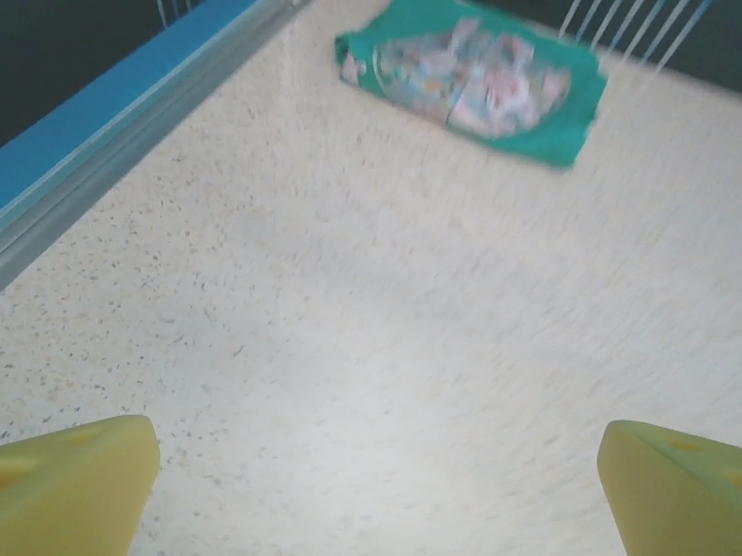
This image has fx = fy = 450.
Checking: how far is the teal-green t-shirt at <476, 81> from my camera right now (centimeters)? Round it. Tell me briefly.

Roughly 35 cm.

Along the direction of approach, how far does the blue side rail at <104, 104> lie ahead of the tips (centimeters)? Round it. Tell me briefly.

29 cm along the approach axis.

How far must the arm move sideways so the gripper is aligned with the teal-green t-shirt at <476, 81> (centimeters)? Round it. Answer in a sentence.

I'd say 8 cm right.

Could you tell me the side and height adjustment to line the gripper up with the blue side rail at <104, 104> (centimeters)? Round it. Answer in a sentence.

Correction is 21 cm left and 4 cm up.

